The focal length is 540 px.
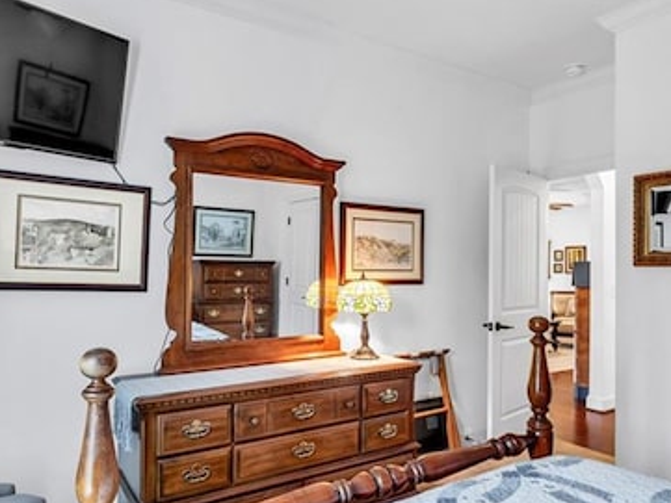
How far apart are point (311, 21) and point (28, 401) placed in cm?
250

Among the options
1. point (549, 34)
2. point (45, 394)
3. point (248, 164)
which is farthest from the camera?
point (549, 34)

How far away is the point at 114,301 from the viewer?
2490 mm

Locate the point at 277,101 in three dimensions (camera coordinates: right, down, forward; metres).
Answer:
(-0.33, -0.84, 3.10)

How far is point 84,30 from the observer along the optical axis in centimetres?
233

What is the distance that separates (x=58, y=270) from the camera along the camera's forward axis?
7.70 feet

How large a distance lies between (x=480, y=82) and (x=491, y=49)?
45cm

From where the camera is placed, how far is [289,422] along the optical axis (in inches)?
94.5

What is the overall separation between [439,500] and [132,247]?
1841 mm

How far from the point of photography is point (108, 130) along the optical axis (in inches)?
96.2

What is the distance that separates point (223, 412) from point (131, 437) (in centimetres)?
39

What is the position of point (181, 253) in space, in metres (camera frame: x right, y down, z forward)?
(-0.77, 0.01, 2.64)

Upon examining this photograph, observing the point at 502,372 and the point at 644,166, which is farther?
the point at 502,372

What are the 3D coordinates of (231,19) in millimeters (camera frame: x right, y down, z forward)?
(-566, -1238, 2962)

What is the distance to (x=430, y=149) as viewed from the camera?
3.77 metres

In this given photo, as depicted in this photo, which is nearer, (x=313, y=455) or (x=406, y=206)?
(x=313, y=455)

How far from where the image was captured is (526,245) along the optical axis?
4.05 m

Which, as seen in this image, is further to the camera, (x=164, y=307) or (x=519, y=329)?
(x=519, y=329)

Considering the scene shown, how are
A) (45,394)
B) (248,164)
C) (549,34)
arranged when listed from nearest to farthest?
(45,394)
(248,164)
(549,34)

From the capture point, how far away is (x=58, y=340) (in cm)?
234

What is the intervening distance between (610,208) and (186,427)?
4786mm

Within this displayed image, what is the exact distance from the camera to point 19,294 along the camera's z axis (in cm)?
227

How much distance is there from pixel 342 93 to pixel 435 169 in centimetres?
87
